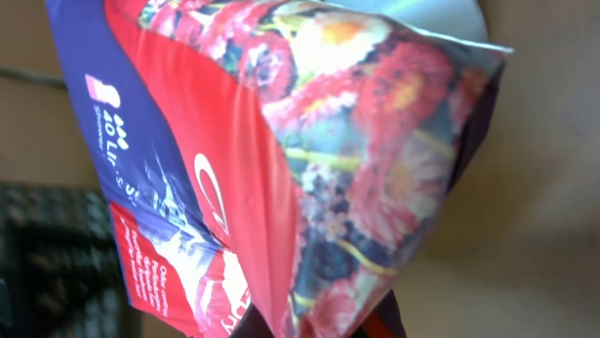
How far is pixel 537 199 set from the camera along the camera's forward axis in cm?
17.2

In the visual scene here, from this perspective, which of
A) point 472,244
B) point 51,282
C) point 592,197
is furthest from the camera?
point 51,282

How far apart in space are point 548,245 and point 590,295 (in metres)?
0.027

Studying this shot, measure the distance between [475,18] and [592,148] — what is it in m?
0.090

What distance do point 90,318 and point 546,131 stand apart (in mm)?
581

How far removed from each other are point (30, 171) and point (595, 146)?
1.077 meters

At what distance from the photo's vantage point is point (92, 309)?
46.0cm

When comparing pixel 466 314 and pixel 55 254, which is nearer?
pixel 466 314

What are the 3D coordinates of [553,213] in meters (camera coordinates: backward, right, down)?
(-0.167, 0.136, 0.024)

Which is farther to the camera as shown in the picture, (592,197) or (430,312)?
(430,312)

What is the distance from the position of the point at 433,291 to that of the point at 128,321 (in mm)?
499

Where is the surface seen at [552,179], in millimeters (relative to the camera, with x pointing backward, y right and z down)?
(-168, 136, 6)

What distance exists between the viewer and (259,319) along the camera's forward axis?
63mm

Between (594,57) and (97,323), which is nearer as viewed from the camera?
(594,57)

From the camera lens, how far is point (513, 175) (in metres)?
0.180

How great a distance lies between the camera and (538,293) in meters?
0.170

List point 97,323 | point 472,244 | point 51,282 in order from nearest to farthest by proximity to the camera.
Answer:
point 472,244 → point 51,282 → point 97,323

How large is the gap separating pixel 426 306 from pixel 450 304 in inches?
0.62

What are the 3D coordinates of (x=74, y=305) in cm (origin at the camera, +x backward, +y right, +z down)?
(-44.1, -31.7, 19.2)

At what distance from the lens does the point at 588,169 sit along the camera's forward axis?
15.9 cm

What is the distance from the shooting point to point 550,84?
17.0cm

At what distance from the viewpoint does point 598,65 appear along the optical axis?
0.520ft

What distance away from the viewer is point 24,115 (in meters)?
0.830
